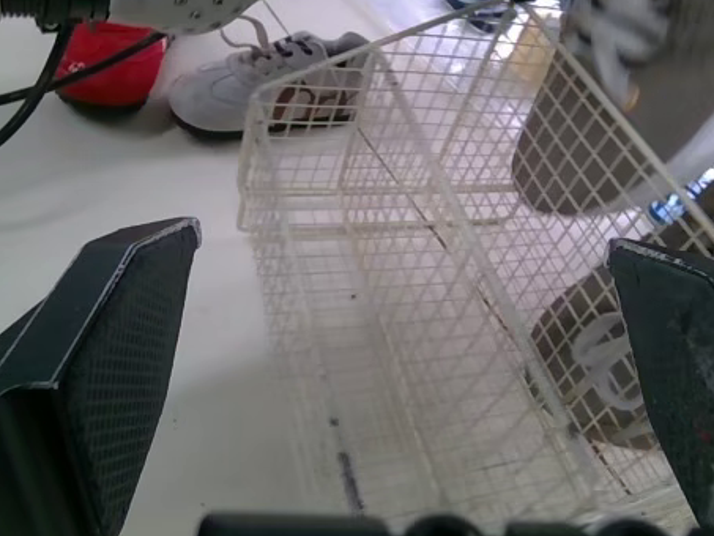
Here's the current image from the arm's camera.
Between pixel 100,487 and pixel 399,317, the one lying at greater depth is pixel 399,317.
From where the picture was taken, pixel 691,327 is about 0.077 m away.
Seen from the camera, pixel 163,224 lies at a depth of 0.095 m.
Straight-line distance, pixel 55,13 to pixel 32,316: 0.215 m.
